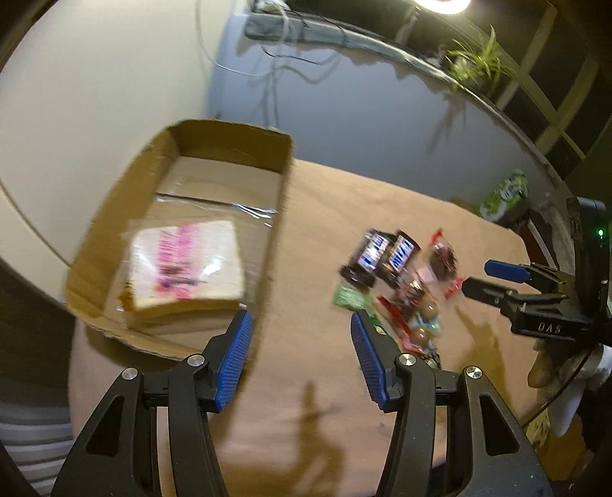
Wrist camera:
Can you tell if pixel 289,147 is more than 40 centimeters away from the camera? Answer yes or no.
no
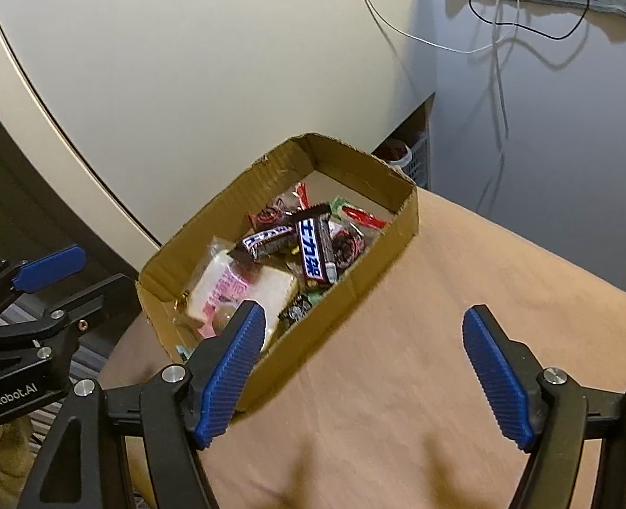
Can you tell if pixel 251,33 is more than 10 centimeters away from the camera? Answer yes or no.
yes
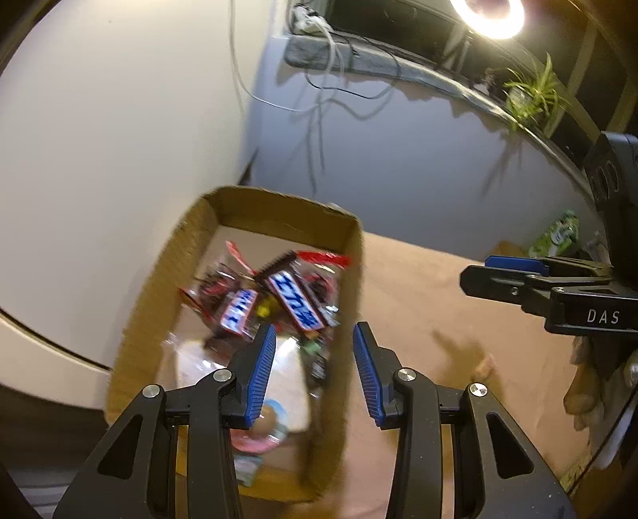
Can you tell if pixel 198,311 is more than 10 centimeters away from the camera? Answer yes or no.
yes
